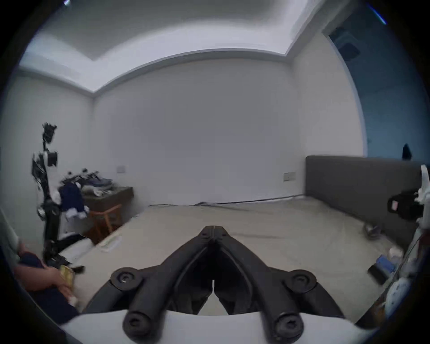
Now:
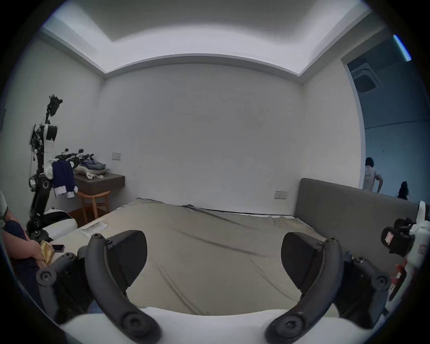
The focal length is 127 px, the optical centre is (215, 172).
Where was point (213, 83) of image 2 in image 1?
[202, 79]
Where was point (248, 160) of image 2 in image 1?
[251, 148]
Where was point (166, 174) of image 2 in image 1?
[173, 176]
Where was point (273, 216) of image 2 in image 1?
[285, 198]
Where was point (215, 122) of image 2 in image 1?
[212, 116]
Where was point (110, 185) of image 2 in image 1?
[120, 198]
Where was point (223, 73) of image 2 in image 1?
[210, 67]
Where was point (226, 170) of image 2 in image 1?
[231, 162]
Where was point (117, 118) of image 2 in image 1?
[114, 132]
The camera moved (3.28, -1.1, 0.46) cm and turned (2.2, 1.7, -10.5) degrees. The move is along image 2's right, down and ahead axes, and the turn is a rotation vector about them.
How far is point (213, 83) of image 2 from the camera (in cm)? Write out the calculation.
In image 1: (202, 79)
Lens distortion: too large to triangulate
Estimated depth ≈ 129.8 cm
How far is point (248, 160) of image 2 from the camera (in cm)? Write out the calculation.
In image 1: (251, 148)
Lens distortion: small
Without the rotation = (251, 148) rotated by (-2.2, -1.7, 10.5) degrees = (250, 160)
Disparity in x = 250 - 248 = 2 px, too small to triangulate
Estimated depth ≈ 137.1 cm
